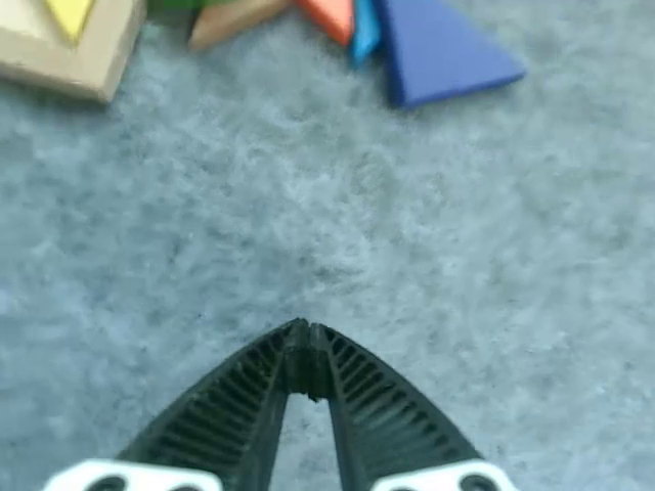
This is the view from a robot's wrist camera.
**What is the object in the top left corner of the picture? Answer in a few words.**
Part of a light wooden tray or frame

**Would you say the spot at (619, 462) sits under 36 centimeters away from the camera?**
Yes.

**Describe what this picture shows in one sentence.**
A gripper with two black ribbed fingers points at a mottled grey surface, with colourful flat pieces and part of a wooden tray or frame along the top edge.

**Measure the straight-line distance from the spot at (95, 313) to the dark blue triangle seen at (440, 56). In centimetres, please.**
13.1

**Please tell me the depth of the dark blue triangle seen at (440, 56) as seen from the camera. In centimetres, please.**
15.1

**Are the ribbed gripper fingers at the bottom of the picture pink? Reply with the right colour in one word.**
Black

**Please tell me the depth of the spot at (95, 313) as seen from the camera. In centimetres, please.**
13.0

